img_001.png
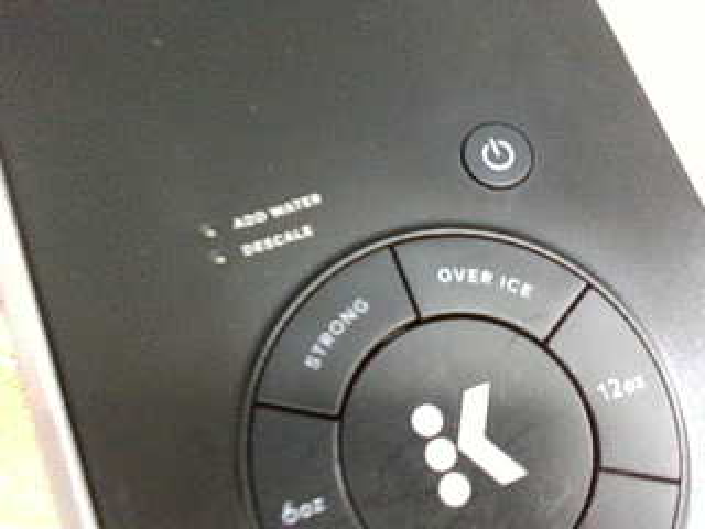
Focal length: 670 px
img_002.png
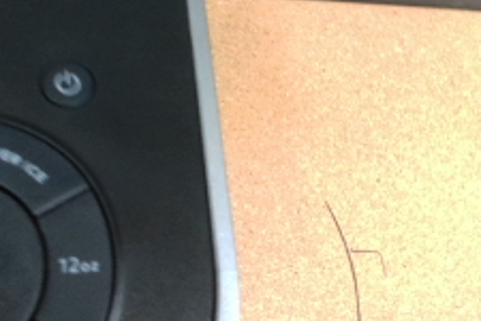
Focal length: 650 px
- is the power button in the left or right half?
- Left
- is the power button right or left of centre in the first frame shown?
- Right
